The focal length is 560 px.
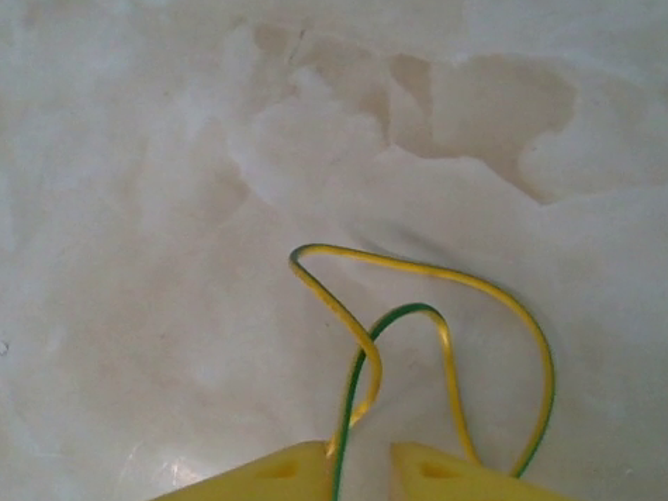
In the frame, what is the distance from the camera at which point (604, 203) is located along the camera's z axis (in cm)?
10.2

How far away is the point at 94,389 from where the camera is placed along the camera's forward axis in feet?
0.42

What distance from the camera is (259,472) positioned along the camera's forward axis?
0.256 ft

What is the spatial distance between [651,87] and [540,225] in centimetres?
3.4

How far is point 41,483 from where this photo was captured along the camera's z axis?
12.9cm

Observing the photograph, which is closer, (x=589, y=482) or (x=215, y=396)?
(x=589, y=482)

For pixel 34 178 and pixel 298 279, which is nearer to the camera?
pixel 298 279

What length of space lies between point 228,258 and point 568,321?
2.85 inches

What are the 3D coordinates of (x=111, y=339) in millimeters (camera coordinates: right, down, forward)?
(-52, 21, 131)

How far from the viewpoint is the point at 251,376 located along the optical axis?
11.8 cm

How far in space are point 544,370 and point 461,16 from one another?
7.6 cm

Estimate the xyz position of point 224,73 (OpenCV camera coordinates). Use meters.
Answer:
(-0.026, -0.043, 0.135)

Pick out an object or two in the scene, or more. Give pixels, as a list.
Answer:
- thin yellow-green cable [470, 280]

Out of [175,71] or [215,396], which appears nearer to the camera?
[215,396]

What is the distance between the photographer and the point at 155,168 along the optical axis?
5.37 inches

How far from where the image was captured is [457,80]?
0.12 metres

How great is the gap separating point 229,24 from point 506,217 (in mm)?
83

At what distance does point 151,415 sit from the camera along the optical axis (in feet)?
0.41
